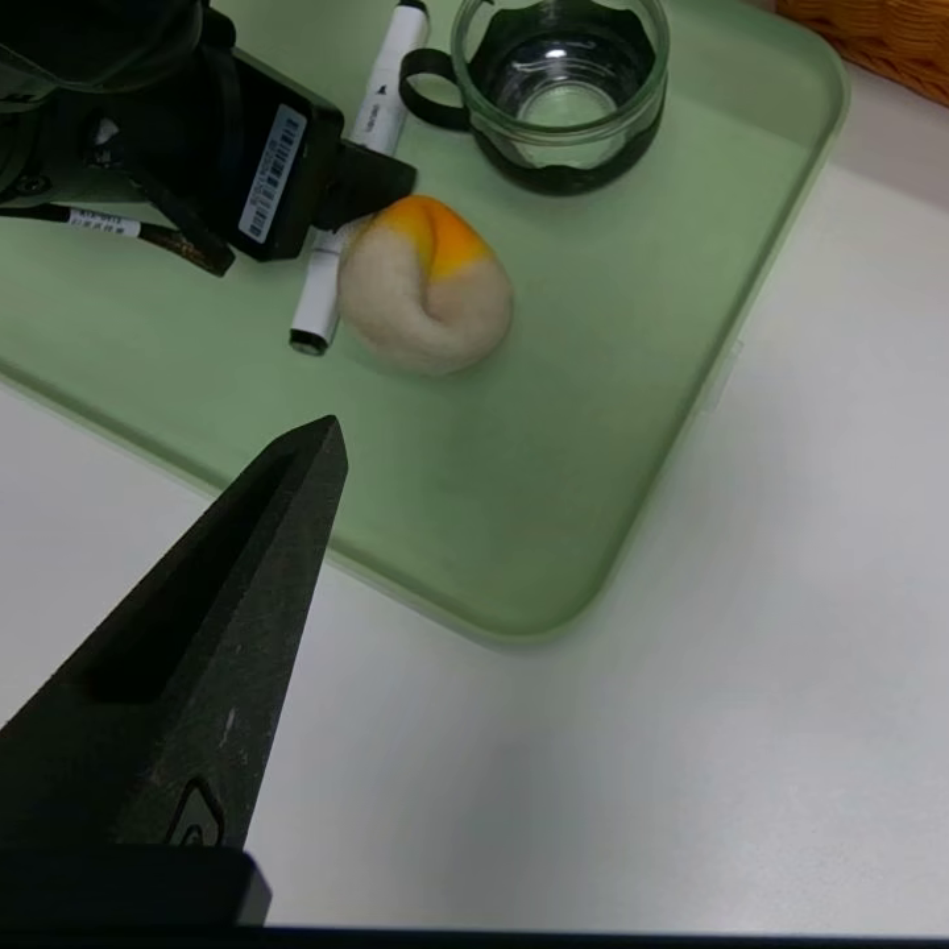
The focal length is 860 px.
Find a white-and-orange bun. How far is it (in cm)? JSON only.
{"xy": [426, 285], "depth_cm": 29.2}
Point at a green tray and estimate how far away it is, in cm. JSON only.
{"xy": [509, 456], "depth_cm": 31.4}
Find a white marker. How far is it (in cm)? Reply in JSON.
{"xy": [380, 120], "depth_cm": 33.7}
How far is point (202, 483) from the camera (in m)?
0.31
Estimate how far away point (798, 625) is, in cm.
29.8
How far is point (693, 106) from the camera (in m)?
0.35
